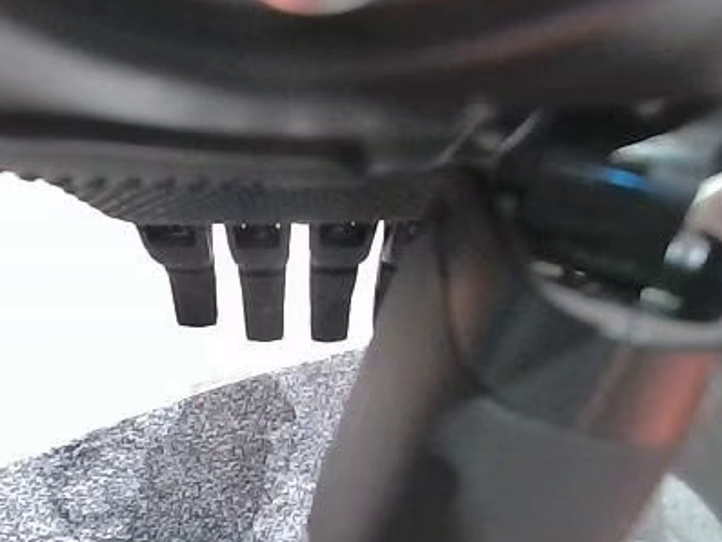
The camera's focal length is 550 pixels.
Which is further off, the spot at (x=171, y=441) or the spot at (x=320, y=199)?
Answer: The spot at (x=171, y=441).
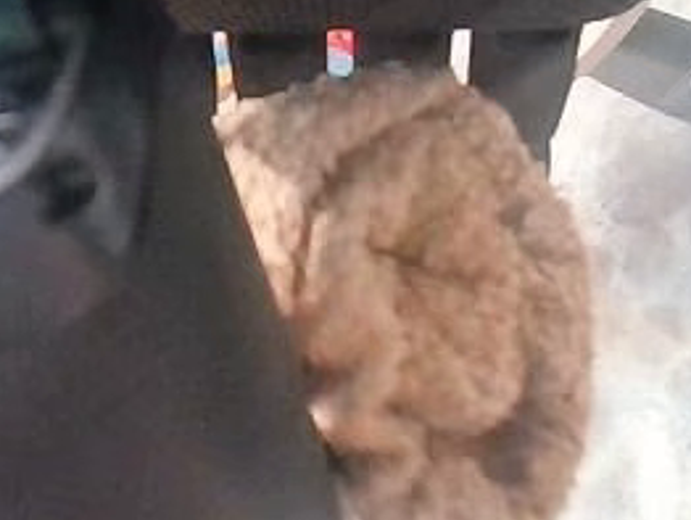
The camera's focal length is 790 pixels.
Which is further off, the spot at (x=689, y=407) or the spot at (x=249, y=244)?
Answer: The spot at (x=689, y=407).
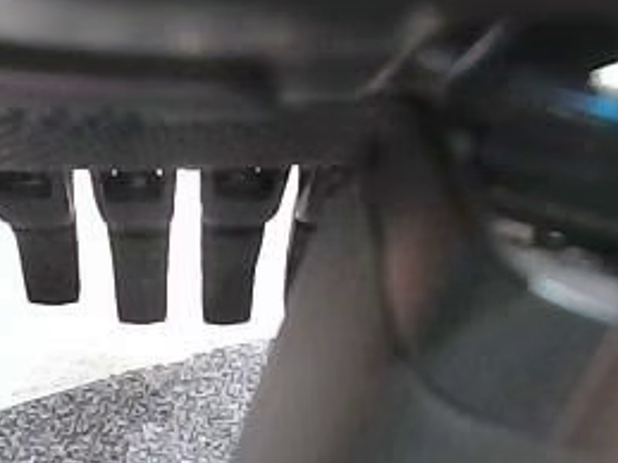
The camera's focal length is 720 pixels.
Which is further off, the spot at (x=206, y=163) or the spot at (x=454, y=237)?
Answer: The spot at (x=206, y=163).
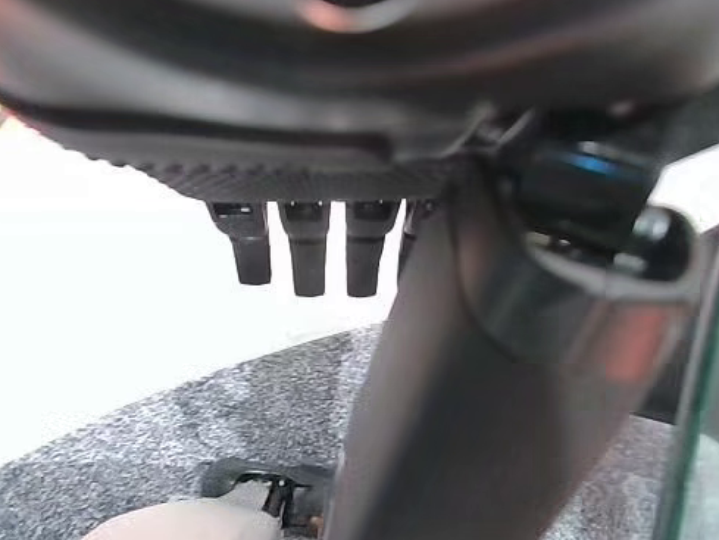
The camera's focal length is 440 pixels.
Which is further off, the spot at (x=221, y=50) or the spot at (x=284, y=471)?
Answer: The spot at (x=284, y=471).
